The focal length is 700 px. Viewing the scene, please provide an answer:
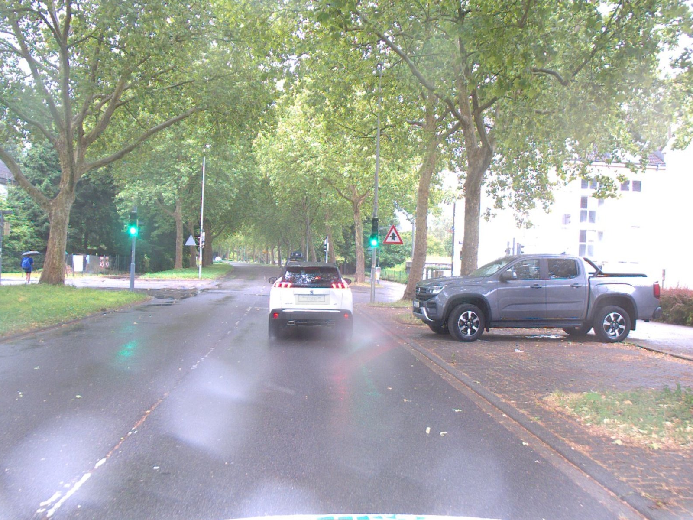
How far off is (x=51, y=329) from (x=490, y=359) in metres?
9.23

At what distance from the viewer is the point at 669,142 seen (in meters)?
21.2

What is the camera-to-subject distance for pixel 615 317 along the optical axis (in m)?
15.1

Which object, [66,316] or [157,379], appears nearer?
[157,379]

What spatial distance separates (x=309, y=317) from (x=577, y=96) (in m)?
7.08

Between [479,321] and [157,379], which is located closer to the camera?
[157,379]

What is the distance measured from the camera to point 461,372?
10.3 metres

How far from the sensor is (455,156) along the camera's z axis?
32.4 metres

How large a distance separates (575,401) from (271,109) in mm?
26058

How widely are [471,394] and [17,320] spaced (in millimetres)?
10291

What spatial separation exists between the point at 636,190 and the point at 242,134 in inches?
1402

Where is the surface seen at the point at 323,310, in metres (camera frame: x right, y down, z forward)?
(-0.45, 0.95, 13.79)

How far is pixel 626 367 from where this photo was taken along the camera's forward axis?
11170 mm

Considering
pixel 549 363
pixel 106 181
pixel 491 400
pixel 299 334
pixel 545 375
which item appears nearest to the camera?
pixel 491 400

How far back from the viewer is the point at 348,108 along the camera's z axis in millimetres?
30458

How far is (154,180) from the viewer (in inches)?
2167

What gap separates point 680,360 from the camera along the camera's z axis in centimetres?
1217

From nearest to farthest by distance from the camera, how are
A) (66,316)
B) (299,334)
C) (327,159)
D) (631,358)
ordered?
(631,358)
(299,334)
(66,316)
(327,159)

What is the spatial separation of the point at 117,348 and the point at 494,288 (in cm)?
768

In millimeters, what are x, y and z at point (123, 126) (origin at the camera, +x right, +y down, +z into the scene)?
(-11676, -6638, 36373)

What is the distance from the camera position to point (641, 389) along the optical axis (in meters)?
8.40

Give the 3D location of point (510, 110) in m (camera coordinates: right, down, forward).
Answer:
(4.18, -3.64, 17.87)

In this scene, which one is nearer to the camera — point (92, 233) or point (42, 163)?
point (42, 163)
